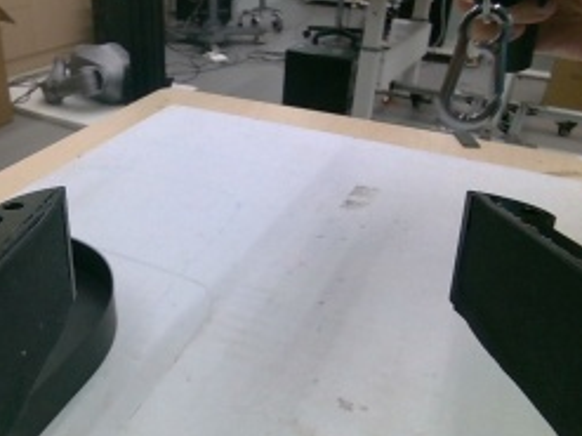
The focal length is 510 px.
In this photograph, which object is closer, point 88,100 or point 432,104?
point 88,100

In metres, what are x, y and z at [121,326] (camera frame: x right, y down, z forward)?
(-0.112, 0.071, 0.327)

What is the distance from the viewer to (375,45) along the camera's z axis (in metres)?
2.039

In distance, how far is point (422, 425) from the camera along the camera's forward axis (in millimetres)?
293

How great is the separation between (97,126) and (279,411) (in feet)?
1.656

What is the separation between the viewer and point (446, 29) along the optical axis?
335.3 cm

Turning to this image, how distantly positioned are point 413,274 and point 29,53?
9.734 feet

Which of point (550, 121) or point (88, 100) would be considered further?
point (550, 121)

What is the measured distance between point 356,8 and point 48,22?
2.524 meters

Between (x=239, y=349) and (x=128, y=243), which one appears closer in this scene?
(x=239, y=349)

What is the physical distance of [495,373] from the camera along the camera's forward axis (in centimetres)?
33.1

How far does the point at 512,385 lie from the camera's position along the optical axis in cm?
32.4

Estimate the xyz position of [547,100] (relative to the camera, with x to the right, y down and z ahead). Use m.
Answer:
(1.209, -0.568, 2.622)

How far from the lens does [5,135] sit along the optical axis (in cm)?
205.7

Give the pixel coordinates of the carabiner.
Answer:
(474, 64)

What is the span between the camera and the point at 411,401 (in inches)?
12.00

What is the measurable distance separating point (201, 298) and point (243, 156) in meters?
0.237

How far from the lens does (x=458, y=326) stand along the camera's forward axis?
363 mm
